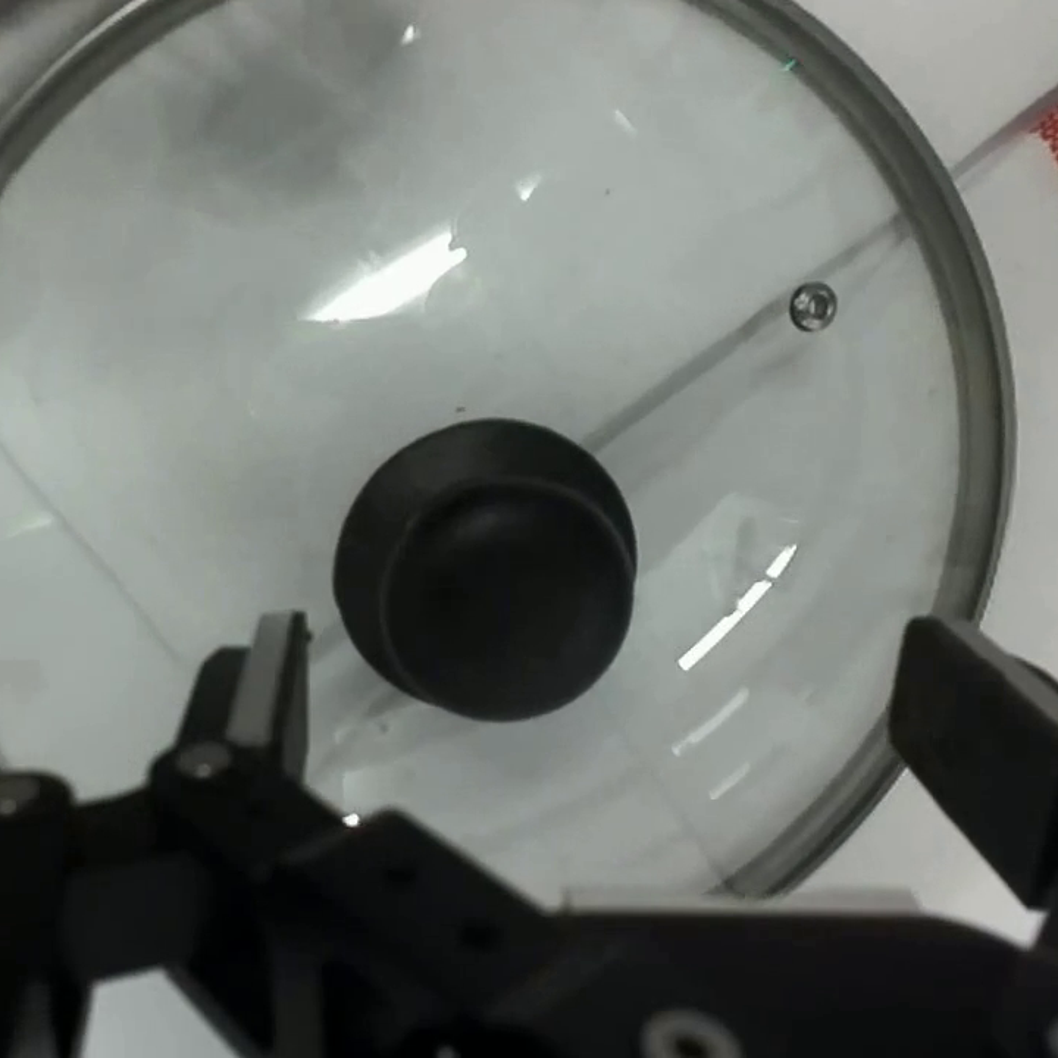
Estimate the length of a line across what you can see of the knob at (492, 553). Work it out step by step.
Real span ≈ 5.6 cm
Edge pixels: (445, 710), (531, 424)
Apparent span = √((531 − 445)² + (710 − 424)²) = 299 px
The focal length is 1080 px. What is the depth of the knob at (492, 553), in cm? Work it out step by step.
Distance from the camera = focal length × real span / apparent span = 1080 × 5.6 / 299 = 20.2 cm
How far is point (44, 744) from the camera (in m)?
0.255
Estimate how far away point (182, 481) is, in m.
0.239
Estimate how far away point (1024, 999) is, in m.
0.077
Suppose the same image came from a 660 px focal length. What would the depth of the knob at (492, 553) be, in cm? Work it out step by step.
Distance from the camera = focal length × real span / apparent span = 660 × 5.6 / 299 = 12.4 cm
